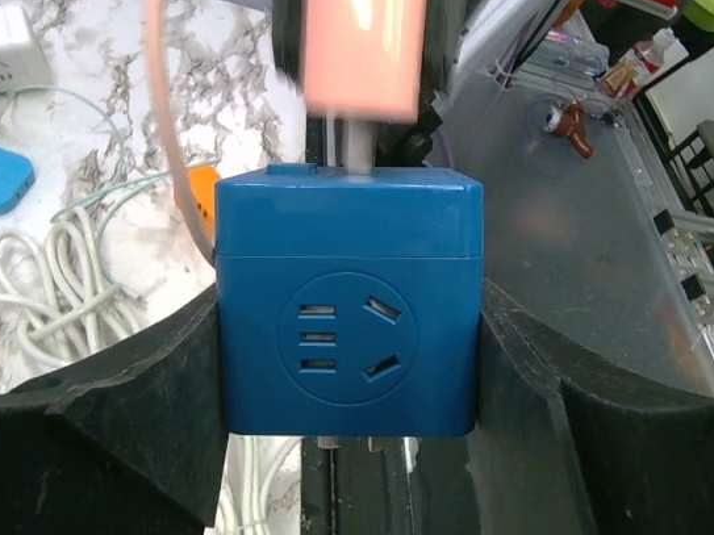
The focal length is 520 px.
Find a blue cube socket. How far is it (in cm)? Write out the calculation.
Location: (349, 278)
Edge pixels: (218, 300), (480, 300)
Span in pixels = 480 - 218 = 262 px
Actual span ≈ 5.7 cm
Depth = focal length * actual span / span in pixels = 520 * 5.7 / 262 = 11.3 cm
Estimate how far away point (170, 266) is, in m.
0.458
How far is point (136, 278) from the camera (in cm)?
44.0
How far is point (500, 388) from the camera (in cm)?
10.0
